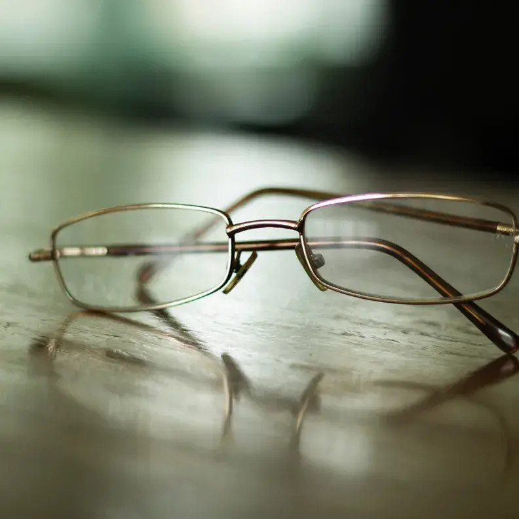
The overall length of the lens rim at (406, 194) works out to 5 cm.
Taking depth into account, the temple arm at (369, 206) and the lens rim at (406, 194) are 2 cm apart.
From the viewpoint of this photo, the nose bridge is 23 cm away.
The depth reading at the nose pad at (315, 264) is 23 cm.
